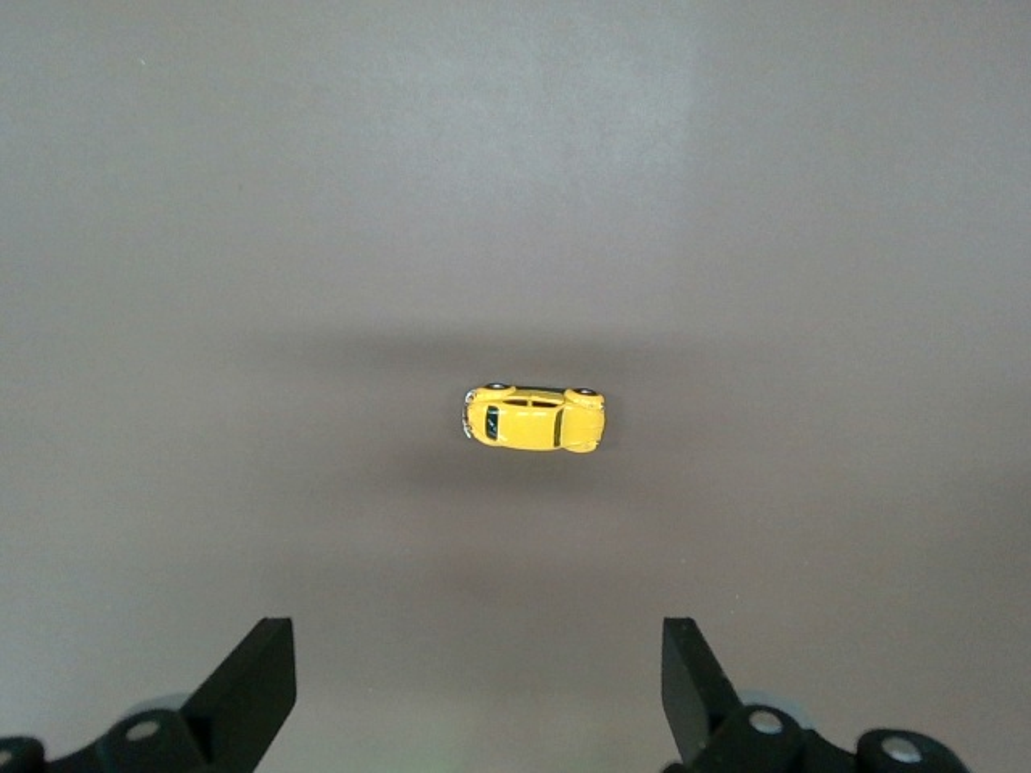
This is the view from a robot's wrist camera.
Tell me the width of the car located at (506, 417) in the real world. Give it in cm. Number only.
4.8

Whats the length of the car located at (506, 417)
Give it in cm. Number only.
10.8

